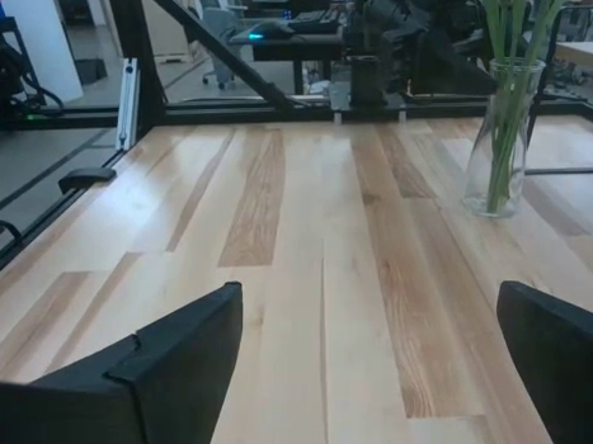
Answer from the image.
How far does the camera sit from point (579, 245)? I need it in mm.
The camera is 345 millimeters from point (579, 245).
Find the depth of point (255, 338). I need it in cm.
28.2 centimeters, roughly.
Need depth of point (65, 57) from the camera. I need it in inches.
150.4 inches or so.
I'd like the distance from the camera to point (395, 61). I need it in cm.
Approximately 36.5 centimeters.
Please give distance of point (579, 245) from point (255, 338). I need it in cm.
About 29.3 centimeters apart.
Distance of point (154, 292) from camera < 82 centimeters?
Yes.
